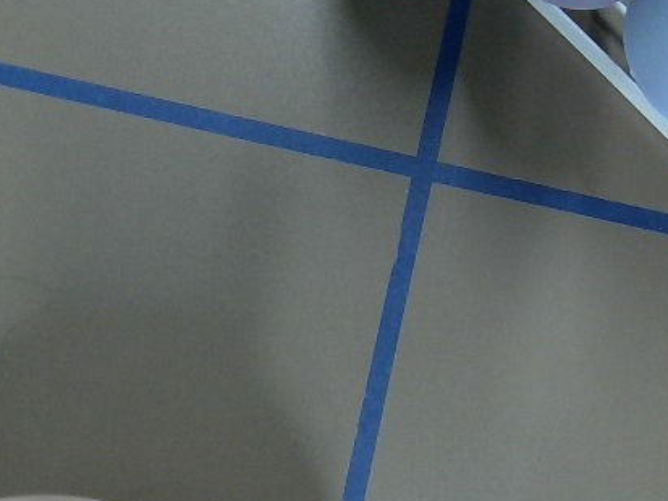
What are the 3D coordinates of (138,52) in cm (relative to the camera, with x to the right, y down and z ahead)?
(-9.1, -9.2, 35.5)

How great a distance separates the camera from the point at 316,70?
35.6cm

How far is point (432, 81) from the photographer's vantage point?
35.7 cm

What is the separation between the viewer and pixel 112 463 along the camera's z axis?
0.34 metres

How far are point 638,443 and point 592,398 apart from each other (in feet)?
0.10

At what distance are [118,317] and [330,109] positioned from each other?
13.7 centimetres

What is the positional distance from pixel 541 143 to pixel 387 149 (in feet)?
0.24

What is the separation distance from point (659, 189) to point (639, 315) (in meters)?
0.06

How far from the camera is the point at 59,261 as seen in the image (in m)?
0.35

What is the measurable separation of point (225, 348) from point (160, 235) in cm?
6.0

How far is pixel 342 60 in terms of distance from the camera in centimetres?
35.6

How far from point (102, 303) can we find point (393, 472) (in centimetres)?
15.5

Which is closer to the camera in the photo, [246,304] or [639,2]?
[639,2]

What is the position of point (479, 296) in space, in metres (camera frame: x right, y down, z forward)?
(0.069, 0.022, 0.351)

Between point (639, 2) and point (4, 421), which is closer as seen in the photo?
point (639, 2)

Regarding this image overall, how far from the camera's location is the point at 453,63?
0.36 m

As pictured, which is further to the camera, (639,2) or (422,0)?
(422,0)

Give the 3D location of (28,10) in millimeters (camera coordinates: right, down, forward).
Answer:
(-141, -111, 355)

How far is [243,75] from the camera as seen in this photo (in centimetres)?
35.5

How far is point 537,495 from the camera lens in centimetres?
34.6

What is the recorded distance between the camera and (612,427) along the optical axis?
348mm
